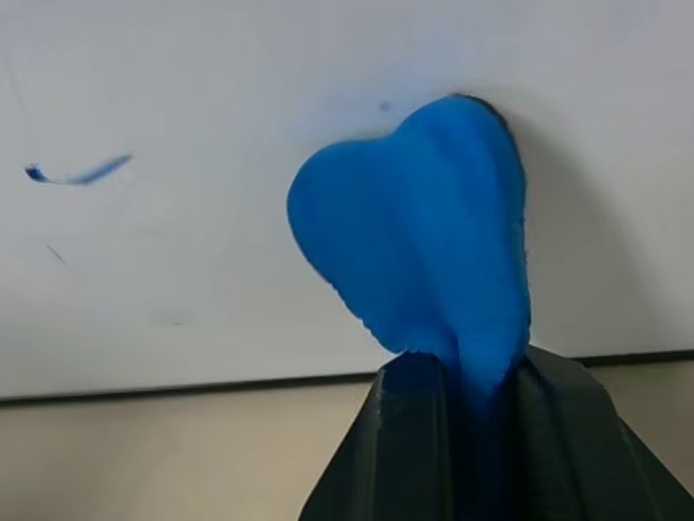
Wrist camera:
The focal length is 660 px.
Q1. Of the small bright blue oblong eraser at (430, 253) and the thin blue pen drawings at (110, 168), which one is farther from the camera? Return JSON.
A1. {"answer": "thin blue pen drawings"}

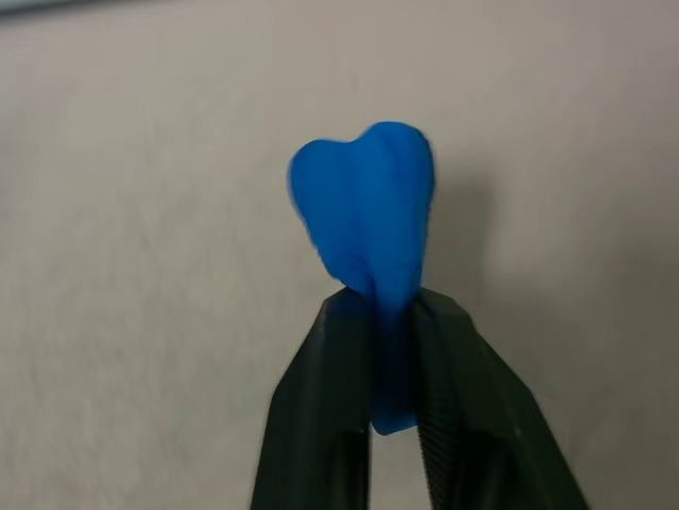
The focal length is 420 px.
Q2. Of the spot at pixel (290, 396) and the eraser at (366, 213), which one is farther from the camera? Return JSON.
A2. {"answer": "eraser at (366, 213)"}

